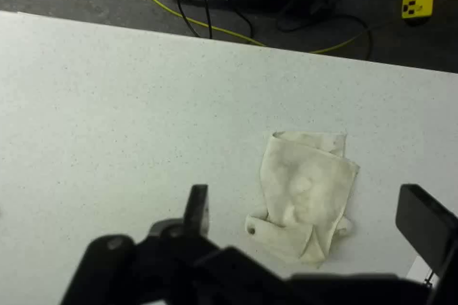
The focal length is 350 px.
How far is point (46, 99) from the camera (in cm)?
54.7
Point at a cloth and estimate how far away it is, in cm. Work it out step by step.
Location: (307, 172)
Opposite edges: (294, 261), (309, 133)
Apparent span = sqrt((309 - 294)**2 + (261 - 133)**2) = 129 px
True span ~ 22.0 cm
Distance from the camera = focal length * true span / apparent span = 350 * 22.0 / 129 = 59.7 cm
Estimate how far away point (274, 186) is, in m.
0.564
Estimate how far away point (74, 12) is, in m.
1.336
